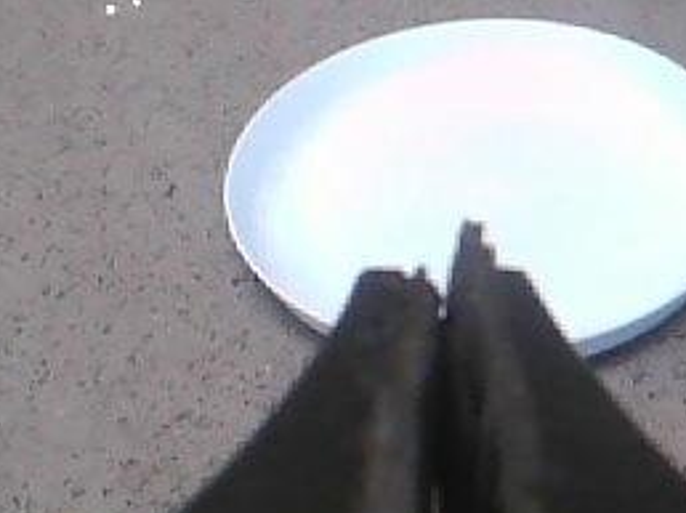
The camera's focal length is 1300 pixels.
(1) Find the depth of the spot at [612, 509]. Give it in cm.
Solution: 8.0 centimeters
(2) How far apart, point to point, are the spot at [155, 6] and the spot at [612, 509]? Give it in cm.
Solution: 54.5 centimeters
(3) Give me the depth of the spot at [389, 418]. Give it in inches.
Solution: 3.6 inches
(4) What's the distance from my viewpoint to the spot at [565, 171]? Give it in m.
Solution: 0.479 meters
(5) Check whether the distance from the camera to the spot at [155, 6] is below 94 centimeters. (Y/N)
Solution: Y
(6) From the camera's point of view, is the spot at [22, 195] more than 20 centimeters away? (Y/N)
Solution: Y
